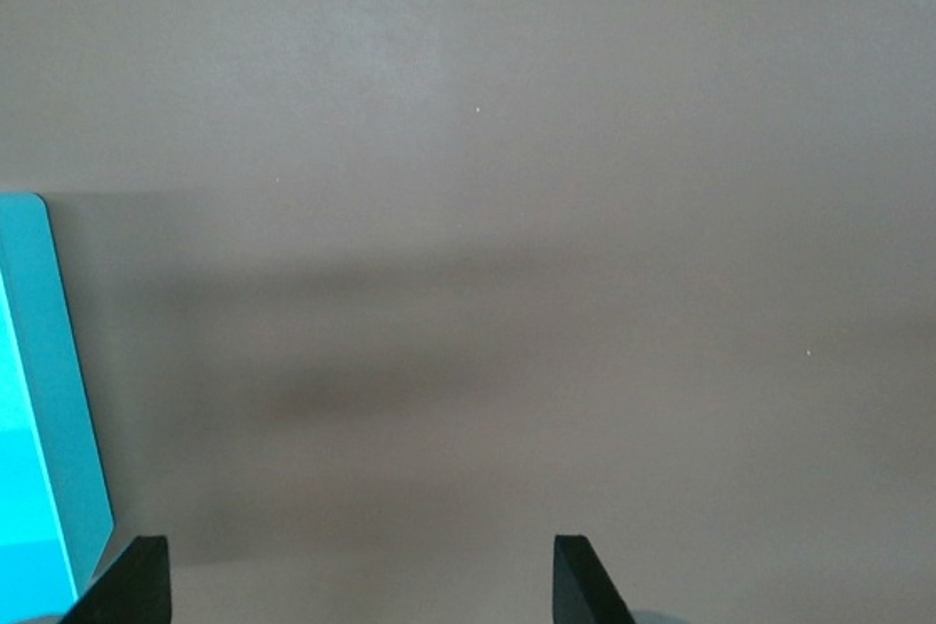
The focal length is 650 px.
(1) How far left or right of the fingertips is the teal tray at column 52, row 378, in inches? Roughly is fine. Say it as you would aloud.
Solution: left by ten inches
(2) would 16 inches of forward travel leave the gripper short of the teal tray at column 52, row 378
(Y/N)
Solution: N
